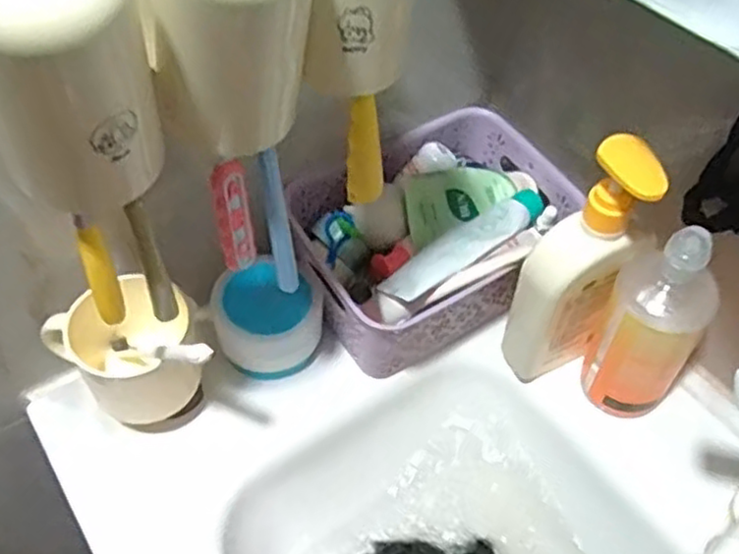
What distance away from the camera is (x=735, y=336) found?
22.54 inches

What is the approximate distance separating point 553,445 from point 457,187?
0.24 m

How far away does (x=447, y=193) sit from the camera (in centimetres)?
61.4

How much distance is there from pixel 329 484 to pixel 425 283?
19.7 cm

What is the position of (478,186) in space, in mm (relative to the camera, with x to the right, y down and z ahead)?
(96, -80, 626)

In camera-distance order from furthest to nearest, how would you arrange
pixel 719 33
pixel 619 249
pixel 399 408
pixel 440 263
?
pixel 399 408 → pixel 440 263 → pixel 619 249 → pixel 719 33

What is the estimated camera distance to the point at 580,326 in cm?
57.0

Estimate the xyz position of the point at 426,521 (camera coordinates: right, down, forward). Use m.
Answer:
(0.050, 0.213, 0.618)

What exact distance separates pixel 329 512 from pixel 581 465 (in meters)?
0.22

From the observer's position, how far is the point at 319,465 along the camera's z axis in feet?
1.96

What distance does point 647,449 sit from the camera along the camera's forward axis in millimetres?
595

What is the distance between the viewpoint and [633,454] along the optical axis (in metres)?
0.60

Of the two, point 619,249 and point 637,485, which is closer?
point 619,249

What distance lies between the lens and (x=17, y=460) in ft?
2.02

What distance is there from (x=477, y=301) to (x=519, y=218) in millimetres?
77

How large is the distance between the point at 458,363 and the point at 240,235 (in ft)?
0.99

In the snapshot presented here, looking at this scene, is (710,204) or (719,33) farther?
(710,204)

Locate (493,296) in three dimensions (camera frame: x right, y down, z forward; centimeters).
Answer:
(10.7, 1.7, 61.2)

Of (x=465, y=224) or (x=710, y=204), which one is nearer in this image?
(x=710, y=204)

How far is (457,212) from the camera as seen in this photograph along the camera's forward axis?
2.026 ft

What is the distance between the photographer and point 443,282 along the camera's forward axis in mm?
555

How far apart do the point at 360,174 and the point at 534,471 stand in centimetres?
34.0

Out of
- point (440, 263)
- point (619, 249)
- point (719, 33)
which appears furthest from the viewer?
point (440, 263)
